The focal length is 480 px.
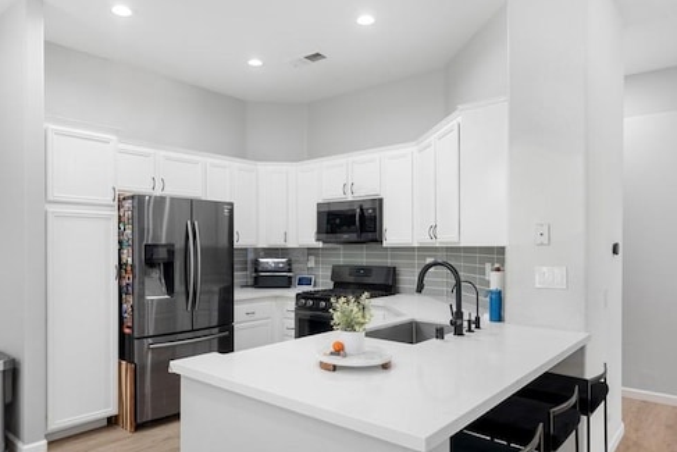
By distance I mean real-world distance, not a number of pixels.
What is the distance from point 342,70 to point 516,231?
251 cm

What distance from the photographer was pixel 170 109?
466 centimetres

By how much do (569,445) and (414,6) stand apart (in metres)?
2.85

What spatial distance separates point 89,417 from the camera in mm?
3296

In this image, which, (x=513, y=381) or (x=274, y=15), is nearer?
(x=513, y=381)

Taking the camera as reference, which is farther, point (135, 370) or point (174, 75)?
point (174, 75)

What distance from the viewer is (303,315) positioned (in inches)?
170

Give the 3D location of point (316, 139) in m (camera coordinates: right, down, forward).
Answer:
(-0.26, -0.98, 5.54)

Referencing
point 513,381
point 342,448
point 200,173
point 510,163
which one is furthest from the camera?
point 200,173

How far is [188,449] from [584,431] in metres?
2.15

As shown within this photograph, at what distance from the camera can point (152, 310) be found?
350 centimetres

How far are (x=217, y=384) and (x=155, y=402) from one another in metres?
2.20

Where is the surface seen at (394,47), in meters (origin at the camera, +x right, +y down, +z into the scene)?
(0.45, -1.45, 4.03)

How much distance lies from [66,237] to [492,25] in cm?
327

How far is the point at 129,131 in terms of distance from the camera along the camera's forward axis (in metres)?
4.34

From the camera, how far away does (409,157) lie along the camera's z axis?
164 inches

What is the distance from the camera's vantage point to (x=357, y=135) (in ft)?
16.9

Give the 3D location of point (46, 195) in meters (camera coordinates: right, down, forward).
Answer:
(-1.93, -0.20, 3.12)

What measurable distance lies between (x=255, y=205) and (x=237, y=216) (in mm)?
278

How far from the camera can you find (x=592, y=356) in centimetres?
264

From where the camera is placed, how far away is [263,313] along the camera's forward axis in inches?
180

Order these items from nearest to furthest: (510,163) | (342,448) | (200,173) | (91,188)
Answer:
(342,448), (510,163), (91,188), (200,173)

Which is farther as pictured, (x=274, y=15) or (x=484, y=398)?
(x=274, y=15)
